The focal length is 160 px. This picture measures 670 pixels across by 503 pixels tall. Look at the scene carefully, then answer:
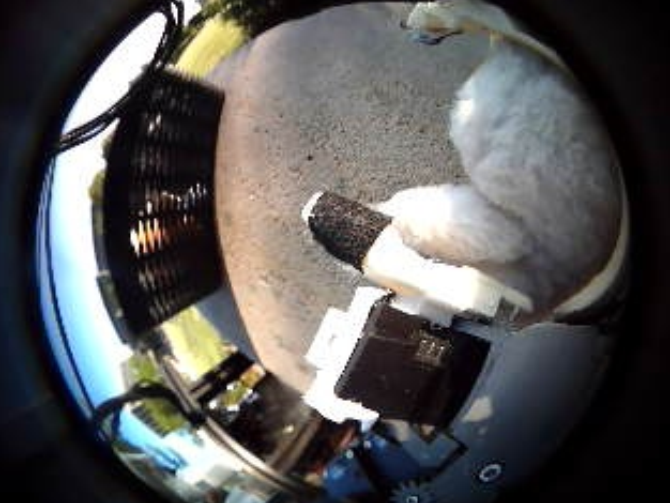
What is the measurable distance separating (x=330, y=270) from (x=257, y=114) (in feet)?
0.566

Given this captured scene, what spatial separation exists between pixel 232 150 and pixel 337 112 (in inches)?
5.06

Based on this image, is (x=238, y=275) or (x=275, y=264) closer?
(x=275, y=264)

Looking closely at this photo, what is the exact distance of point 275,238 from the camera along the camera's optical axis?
145mm

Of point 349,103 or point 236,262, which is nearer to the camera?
point 349,103

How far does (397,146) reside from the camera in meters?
0.089

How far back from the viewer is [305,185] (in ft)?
0.394

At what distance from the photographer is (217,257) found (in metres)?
0.193

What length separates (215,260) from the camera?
7.42 inches

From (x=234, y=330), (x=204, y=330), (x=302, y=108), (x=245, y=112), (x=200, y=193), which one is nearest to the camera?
(x=302, y=108)

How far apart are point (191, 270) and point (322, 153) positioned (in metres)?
0.196

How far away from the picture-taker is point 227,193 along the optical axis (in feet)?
0.525

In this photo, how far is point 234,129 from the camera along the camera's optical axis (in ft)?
0.455

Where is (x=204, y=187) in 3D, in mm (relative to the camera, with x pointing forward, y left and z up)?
(157, 162, 79)

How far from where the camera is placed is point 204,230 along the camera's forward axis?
0.550 feet

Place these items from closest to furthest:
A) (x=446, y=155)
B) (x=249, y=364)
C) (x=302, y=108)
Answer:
(x=446, y=155) → (x=302, y=108) → (x=249, y=364)

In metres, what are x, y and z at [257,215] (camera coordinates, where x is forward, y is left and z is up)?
(0.147, 0.075, 0.035)

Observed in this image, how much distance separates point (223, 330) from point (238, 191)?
0.302 m

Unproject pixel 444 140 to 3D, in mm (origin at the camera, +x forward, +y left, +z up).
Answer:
(76, -68, 69)

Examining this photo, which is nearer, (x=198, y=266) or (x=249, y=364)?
(x=198, y=266)

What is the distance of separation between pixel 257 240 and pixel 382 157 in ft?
0.442

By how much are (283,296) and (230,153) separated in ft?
0.572

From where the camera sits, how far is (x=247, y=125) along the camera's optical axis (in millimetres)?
130
